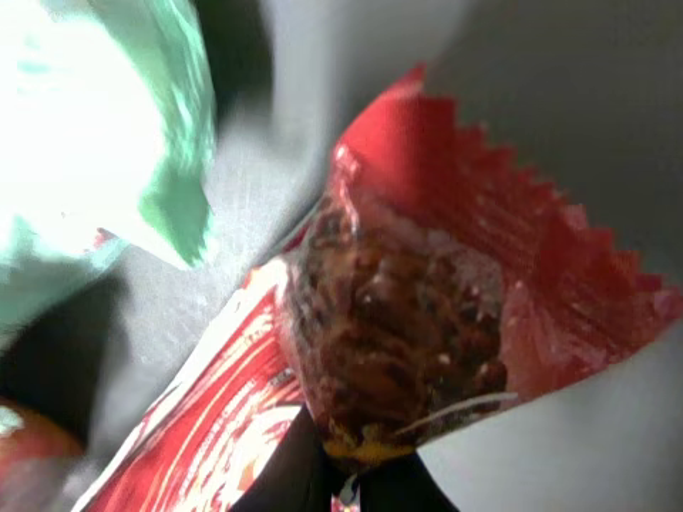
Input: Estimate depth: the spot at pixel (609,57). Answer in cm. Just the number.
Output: 11.0
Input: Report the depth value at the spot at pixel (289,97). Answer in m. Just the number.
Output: 0.117
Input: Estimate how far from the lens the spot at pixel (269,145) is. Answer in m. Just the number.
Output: 0.120
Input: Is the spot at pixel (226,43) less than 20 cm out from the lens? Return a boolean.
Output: True
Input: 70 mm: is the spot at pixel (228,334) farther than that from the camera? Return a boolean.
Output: True
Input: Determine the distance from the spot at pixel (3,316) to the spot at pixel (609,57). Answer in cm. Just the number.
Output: 15.6
